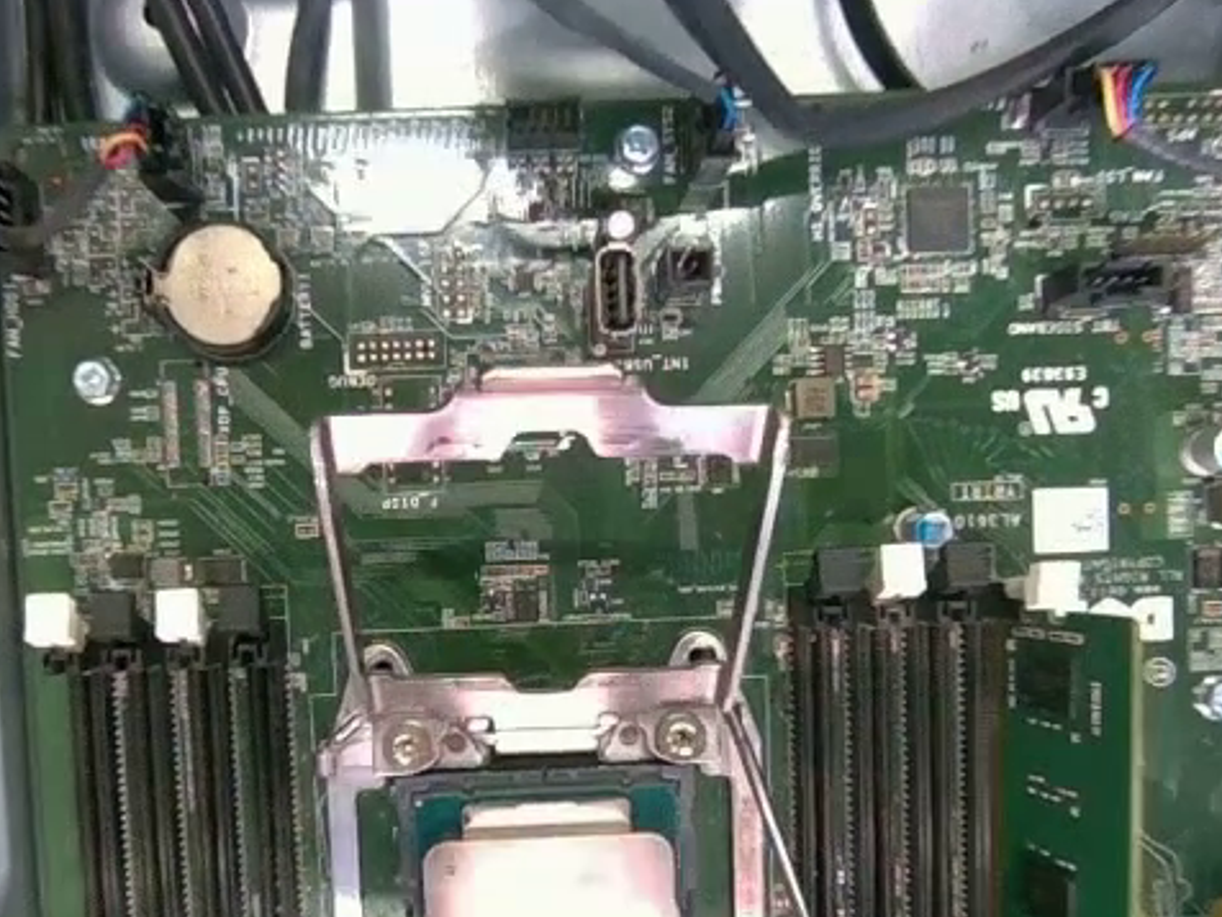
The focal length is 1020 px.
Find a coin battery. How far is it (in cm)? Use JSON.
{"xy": [219, 283], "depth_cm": 16.9}
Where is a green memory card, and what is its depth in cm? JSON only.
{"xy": [1053, 838], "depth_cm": 16.1}
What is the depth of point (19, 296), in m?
0.174
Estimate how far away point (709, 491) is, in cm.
17.7
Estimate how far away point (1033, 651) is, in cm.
16.3
